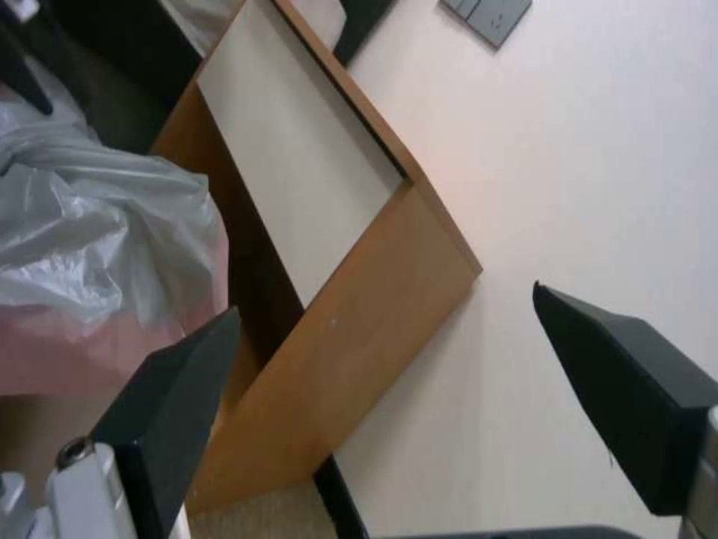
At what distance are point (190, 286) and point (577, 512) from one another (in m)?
0.564

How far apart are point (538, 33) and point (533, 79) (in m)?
0.069

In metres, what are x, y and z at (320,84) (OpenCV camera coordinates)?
(-0.048, -0.165, 0.431)

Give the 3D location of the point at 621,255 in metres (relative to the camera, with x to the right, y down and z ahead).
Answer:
(0.391, -0.015, 0.539)

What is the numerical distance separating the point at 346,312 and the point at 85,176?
0.262 m

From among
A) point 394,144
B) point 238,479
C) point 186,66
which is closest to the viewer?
point 394,144

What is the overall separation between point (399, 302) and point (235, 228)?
1.459 feet

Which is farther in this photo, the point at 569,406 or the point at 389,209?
the point at 569,406

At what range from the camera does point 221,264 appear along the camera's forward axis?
26.5 cm

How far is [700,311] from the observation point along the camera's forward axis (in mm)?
488

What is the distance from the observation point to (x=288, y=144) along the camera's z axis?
442 mm

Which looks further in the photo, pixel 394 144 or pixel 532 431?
pixel 532 431

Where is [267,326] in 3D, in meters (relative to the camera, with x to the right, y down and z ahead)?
(-0.186, 0.086, 0.724)

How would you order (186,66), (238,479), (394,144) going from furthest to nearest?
(186,66) > (238,479) > (394,144)

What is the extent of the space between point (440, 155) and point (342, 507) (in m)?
0.536

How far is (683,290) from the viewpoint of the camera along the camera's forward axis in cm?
50.0

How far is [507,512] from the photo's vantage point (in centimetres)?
55.6

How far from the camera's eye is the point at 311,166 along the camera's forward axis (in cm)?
41.7

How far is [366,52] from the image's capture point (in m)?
0.830

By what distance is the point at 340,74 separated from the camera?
1.281 feet

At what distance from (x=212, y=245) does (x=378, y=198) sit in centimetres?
16.8

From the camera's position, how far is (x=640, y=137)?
0.553 m

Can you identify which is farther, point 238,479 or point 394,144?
point 238,479
